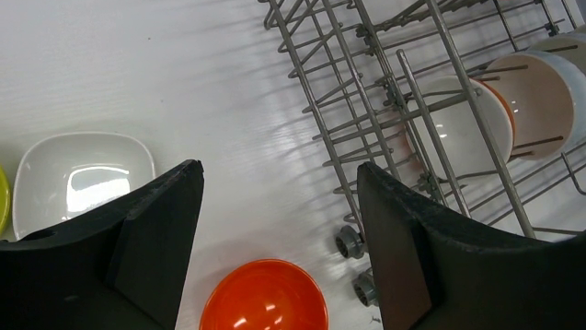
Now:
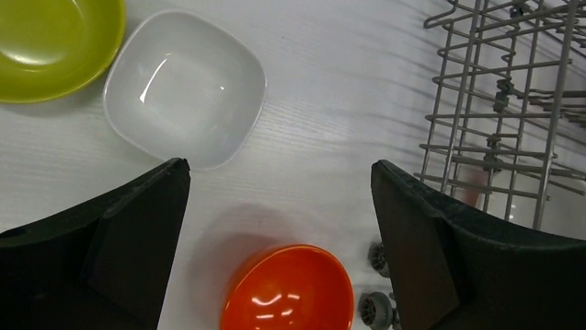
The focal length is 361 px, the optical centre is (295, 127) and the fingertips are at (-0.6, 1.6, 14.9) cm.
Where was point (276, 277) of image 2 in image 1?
[248, 295]
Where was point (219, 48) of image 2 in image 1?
[98, 148]
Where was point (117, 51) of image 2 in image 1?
[8, 199]
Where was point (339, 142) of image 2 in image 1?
[253, 169]
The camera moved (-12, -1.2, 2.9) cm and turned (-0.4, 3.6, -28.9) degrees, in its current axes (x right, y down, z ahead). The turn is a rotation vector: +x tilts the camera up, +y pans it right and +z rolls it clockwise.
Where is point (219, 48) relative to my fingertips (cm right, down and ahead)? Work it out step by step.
In image 1: (98, 148)
Lens distortion: small
Corrected for the turn = (98, 148) rotated by (0.4, -3.6, 28.9) degrees = (84, 39)
Disparity in x = 84 − 219 = -135 px
Pixels from centre = 84 − 295 = -211 px
Depth = (focal length × move right − pixels from centre × move ahead) / disparity = (361 × (-12) − (-211) × 2.9) / (-135) = (-4332 − (-611.9)) / (-135) = -3720.1 / (-135) = 27.6 cm
Right of the camera = (x − centre x) × depth / focal length = (219 − 295) × 27.6 / 361 = -5.8 cm
Down from the camera = (y − centre y) × depth / focal length = (48 − 127) × 27.6 / 361 = -6.0 cm
Offset = (right, down, depth) − fingertips = (-5.8, -6.0, 27.6) − (-0.6, 1.6, 14.9) = (-5.2, -7.6, 12.7) cm
Would closing now pinch that exact spot? no
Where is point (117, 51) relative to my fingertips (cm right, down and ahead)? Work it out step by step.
In image 1: (8, 199)
Lens distortion: small
Corrected for the turn = (8, 199) rotated by (0.4, -3.6, 28.9) degrees = (-29, 39)
Disparity in x = -29 − 117 = -146 px
Pixels from centre = -29 − 295 = -324 px
Depth = (focal length × move right − pixels from centre × move ahead) / disparity = (361 × (-12) − (-324) × 2.9) / (-146) = (-4332 − (-939.6)) / (-146) = -3392.4 / (-146) = 23.2 cm
Right of the camera = (x − centre x) × depth / focal length = (117 − 295) × 23.2 / 361 = -11.4 cm
Down from the camera = (y − centre y) × depth / focal length = (51 − 127) × 23.2 / 361 = -4.9 cm
Offset = (right, down, depth) − fingertips = (-11.4, -4.9, 23.2) − (-0.6, 1.6, 14.9) = (-10.8, -6.5, 8.3) cm
Would closing now pinch that exact spot? no
